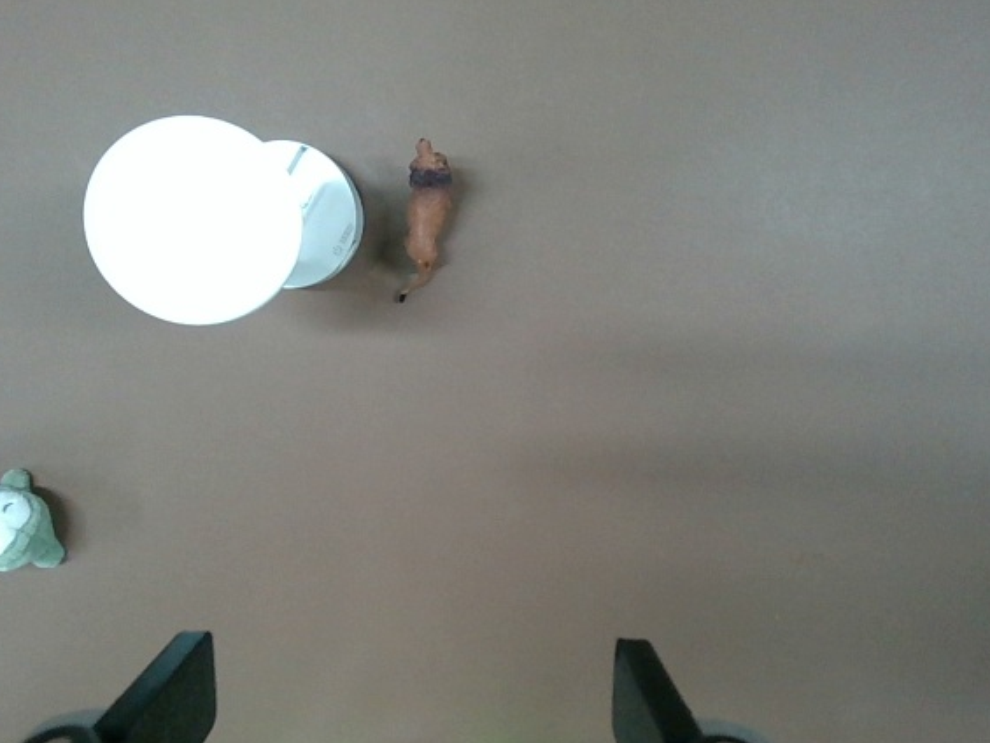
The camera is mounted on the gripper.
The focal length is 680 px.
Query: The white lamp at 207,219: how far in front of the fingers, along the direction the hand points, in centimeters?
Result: approximately 22.4cm
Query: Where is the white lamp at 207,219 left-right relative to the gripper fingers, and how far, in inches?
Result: 5.0in to the left
